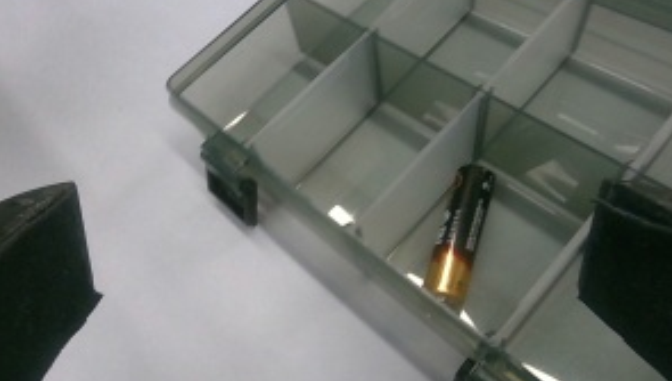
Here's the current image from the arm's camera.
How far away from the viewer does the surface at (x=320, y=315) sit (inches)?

~7.0 inches

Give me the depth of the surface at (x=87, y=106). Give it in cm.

~24.6 centimetres

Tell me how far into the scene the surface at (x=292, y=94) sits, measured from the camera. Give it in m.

~0.227 metres

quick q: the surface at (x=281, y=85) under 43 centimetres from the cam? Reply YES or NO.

YES

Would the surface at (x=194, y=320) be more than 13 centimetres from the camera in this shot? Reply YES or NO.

YES

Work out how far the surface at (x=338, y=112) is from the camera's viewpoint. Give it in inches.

~7.7 inches

